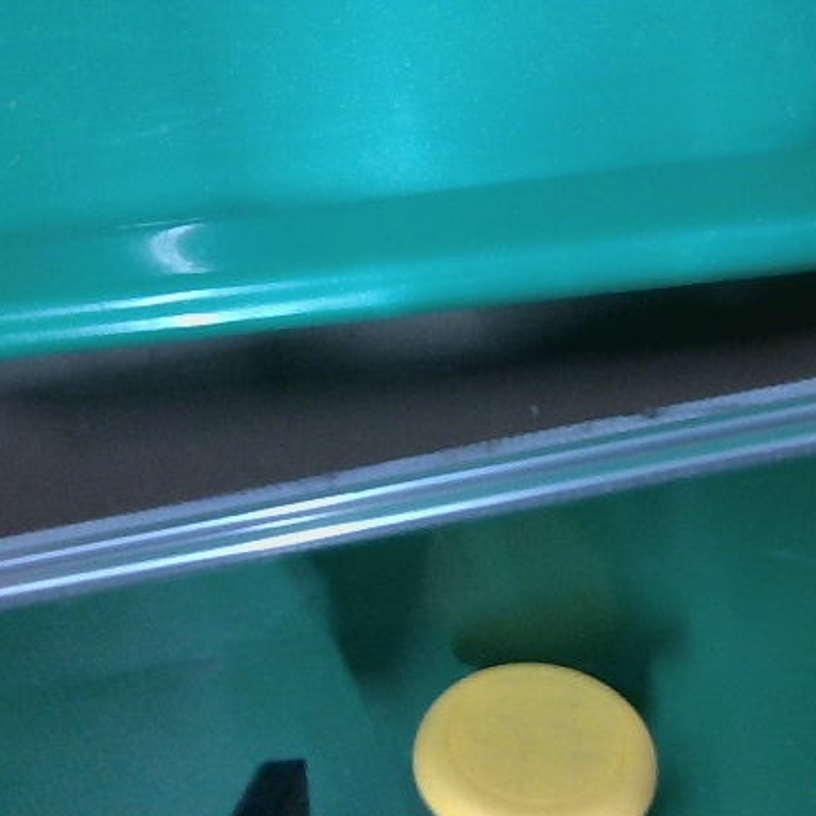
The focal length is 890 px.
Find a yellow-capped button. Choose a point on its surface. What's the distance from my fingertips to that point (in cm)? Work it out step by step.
Where the fingertips would meet: at (562, 778), depth ≈ 16.0 cm
Yellow-capped button: at (534, 759), depth ≈ 14.7 cm
Ahead = object depth − fingertip depth = 14.7 − 16.0 = -1.3 cm
Right of the fingertips ≈ -0.6 cm
Down from the fingertips ≈ -0.8 cm
Straight-line distance = √(ahead² + right² + down²) = √((-1.3)² + (-0.6)² + (-0.8)²) = 1.6 cm
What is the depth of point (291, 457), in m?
0.216
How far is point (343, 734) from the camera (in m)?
0.163
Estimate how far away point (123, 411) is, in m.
0.211
